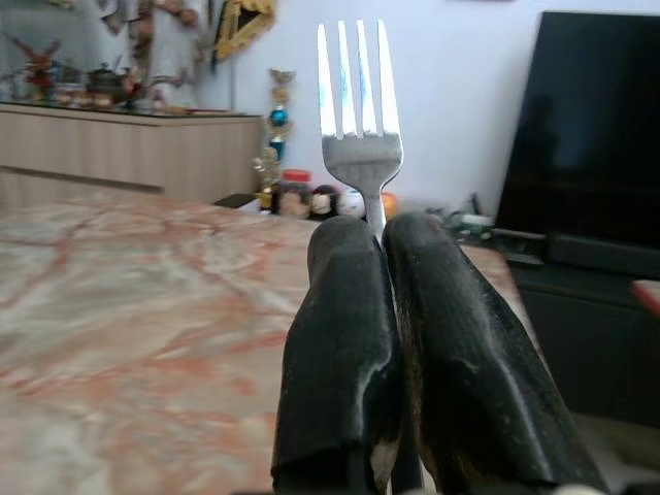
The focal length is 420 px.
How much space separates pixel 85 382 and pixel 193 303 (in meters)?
0.154

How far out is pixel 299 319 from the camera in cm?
7.1

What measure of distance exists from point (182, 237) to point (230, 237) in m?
0.082

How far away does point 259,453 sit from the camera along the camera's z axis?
0.283 m

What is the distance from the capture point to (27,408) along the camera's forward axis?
307 mm

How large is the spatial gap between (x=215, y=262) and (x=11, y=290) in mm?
239

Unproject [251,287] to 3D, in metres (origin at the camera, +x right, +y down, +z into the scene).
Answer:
(-0.098, 0.059, 0.531)

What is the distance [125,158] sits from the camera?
41.68 inches

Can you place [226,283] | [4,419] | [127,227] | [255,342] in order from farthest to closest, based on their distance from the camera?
1. [127,227]
2. [226,283]
3. [255,342]
4. [4,419]

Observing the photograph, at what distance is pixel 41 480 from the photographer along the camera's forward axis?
0.253 m

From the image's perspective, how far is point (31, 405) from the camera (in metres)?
0.309

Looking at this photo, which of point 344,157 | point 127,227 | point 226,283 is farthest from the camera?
point 127,227

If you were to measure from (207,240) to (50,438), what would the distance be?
44.1 centimetres

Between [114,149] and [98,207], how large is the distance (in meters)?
0.280

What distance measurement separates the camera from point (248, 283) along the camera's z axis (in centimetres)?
54.4

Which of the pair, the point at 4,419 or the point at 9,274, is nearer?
the point at 4,419

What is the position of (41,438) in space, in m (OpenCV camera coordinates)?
(-0.196, 0.136, 0.282)

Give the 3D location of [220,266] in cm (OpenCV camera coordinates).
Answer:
(-15.3, 3.6, 58.9)

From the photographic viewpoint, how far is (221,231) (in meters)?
0.765

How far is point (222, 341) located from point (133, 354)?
8.1 centimetres

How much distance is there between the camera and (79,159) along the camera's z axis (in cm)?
109.8

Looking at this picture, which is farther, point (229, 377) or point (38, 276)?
point (38, 276)

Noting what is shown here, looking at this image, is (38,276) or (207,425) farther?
(38,276)
